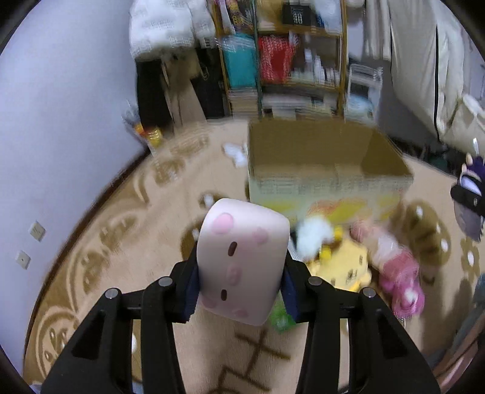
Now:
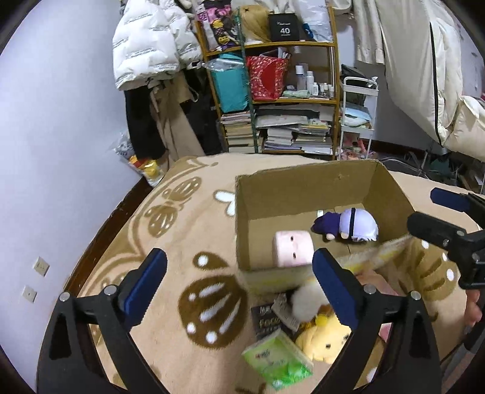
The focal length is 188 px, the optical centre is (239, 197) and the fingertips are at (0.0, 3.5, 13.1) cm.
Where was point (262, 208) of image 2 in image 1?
[269, 153]
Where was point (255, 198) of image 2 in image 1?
[263, 144]
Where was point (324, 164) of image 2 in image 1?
[328, 120]
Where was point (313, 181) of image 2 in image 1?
[316, 134]
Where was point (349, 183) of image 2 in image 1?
[350, 140]
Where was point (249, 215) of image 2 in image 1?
[256, 159]
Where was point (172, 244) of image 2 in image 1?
[178, 188]
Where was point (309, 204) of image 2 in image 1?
[312, 156]
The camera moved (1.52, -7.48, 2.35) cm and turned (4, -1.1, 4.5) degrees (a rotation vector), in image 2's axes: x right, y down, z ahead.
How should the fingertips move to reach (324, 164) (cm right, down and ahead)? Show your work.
In image 1: (328, 120)
Lens distortion: too large to triangulate
Depth ≈ 25.6 cm
Right of the camera ≈ 12.6 cm
Down from the camera ≈ -5.0 cm
Offset = (right, down, depth) − fingertips = (12.6, -5.0, 25.6) − (0.0, 3.5, 13.1) = (12.6, -8.5, 12.5) cm
Would the fingertips close on that exact spot? no
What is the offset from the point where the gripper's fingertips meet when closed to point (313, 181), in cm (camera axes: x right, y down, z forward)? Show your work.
In image 1: (316, 134)
Lens distortion: too large to triangulate
Depth ≈ 27.8 cm
Right of the camera ≈ 11.6 cm
Down from the camera ≈ -2.5 cm
Offset = (right, down, depth) − fingertips = (11.6, -2.5, 27.8) − (0.0, 3.5, 13.1) = (11.6, -6.0, 14.7) cm
Would the fingertips close on that exact spot? no
